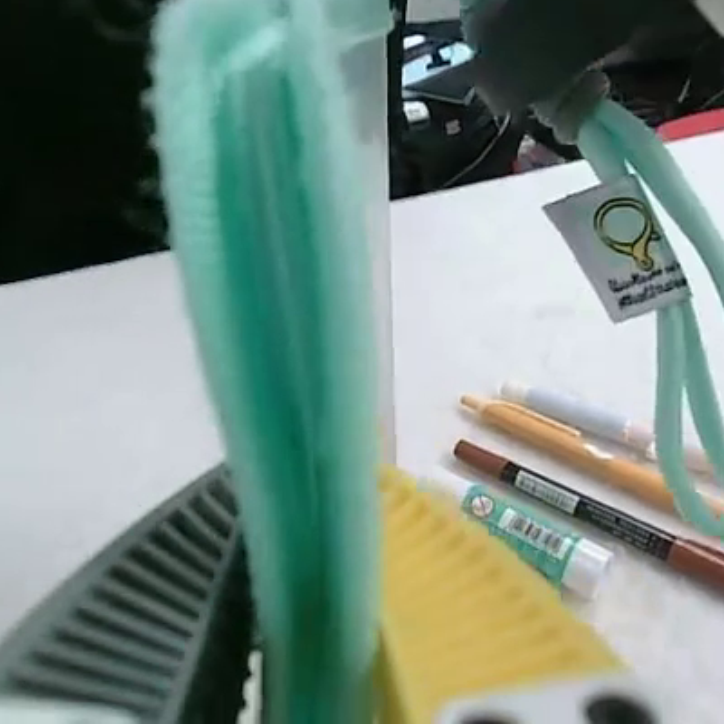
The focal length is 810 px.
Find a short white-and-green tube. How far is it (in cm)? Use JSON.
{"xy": [534, 531], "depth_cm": 31.9}
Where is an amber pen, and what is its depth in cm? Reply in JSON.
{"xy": [562, 442], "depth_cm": 37.0}
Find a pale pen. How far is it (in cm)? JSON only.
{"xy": [580, 408], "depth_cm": 38.9}
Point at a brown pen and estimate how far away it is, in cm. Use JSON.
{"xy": [616, 527], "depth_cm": 33.2}
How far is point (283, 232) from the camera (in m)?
0.098
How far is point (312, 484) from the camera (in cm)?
10.2
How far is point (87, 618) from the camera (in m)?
0.091
